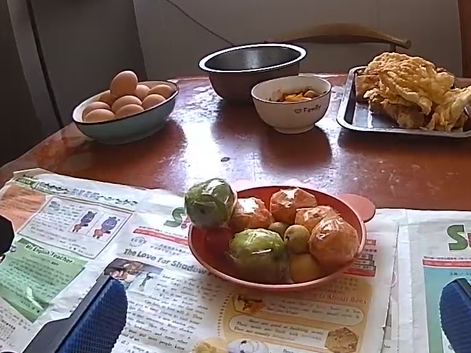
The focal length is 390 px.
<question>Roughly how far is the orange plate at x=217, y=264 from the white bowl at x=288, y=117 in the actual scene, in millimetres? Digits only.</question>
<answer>259</answer>
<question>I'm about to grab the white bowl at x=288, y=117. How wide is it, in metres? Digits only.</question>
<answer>0.10</answer>
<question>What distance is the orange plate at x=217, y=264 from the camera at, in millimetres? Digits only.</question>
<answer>331</answer>
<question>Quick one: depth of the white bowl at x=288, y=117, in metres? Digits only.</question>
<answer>0.53</answer>
